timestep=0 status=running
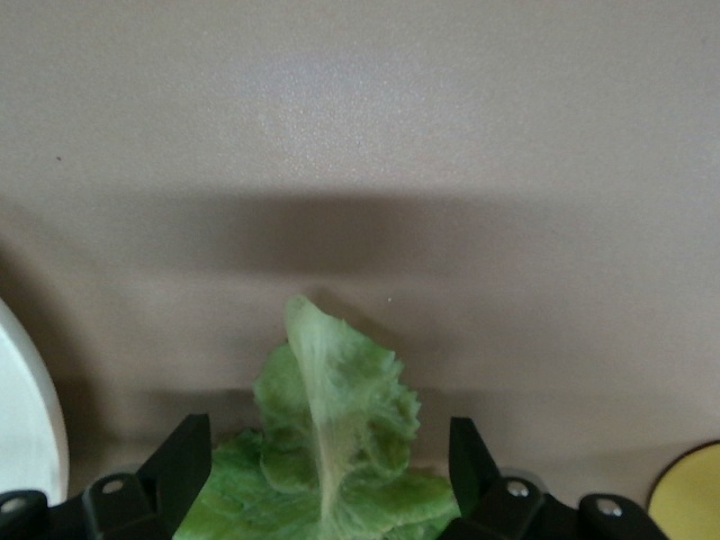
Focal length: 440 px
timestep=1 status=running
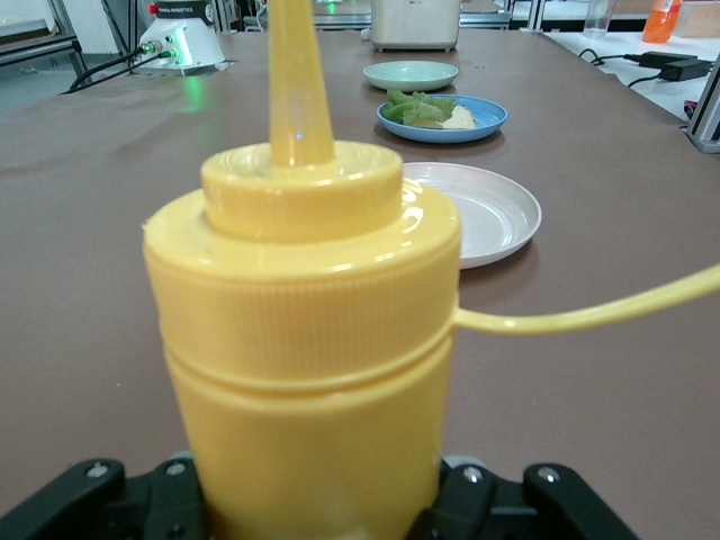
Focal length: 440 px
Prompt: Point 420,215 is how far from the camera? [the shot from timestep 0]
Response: 15.7 cm

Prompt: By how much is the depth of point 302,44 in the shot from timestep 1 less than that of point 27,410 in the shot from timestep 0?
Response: 8.8 cm

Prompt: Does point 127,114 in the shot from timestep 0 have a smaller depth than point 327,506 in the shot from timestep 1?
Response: no

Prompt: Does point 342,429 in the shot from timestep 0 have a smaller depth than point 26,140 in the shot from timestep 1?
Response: yes

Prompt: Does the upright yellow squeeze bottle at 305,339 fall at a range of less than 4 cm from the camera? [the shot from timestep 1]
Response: no

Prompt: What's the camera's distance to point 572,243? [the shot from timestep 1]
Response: 40.0 cm

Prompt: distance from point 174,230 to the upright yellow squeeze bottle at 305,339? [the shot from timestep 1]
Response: 2.9 cm

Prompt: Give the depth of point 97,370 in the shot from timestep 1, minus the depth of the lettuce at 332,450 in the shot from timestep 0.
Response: 13.1 cm

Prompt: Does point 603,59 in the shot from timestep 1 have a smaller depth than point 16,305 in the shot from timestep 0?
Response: no

